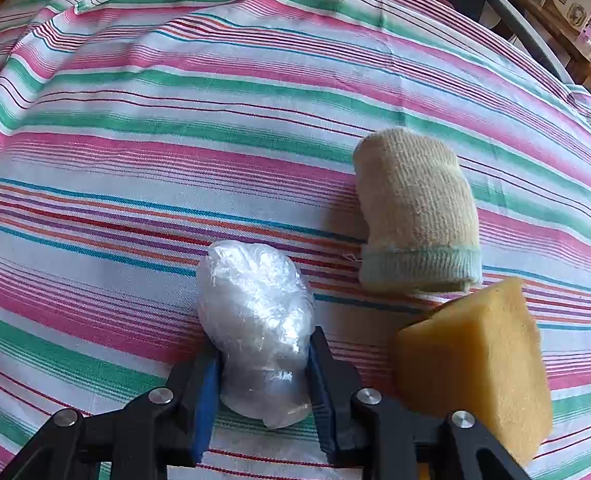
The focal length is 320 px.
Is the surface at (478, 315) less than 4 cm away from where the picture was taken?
No
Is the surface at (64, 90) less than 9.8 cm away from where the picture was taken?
No
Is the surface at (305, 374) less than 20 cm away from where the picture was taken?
Yes
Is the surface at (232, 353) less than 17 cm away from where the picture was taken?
Yes
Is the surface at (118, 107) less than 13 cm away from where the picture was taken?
No
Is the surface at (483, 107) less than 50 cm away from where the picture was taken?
Yes
